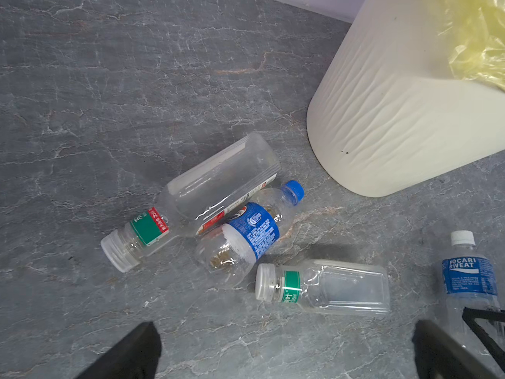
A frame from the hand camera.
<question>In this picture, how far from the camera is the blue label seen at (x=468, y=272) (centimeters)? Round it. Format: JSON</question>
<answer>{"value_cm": 38}</answer>
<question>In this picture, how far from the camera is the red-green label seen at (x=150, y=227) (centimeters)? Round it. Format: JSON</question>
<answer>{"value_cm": 27}</answer>
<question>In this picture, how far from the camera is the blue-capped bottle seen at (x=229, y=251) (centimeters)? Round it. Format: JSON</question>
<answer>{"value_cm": 27}</answer>
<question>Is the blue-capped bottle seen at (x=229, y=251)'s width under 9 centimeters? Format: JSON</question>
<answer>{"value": true}</answer>
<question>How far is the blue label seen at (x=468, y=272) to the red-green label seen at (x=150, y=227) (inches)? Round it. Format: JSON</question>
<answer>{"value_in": 17}</answer>
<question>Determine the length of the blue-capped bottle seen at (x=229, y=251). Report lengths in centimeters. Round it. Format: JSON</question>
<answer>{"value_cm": 16}</answer>
